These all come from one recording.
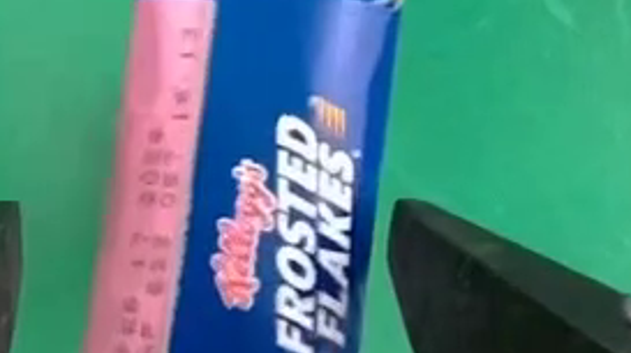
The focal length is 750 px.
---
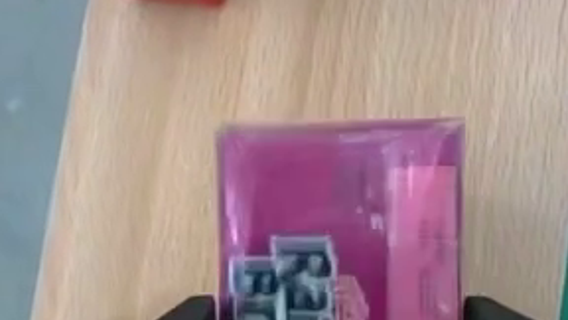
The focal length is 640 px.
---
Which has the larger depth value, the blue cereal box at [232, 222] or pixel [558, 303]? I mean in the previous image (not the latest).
The blue cereal box at [232, 222] is further away.

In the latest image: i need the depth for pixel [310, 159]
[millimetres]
Maybe 107 mm.

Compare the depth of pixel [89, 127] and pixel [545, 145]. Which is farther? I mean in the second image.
Pixel [89, 127] sits farther back.

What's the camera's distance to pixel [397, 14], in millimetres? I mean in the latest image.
That's 234 mm.

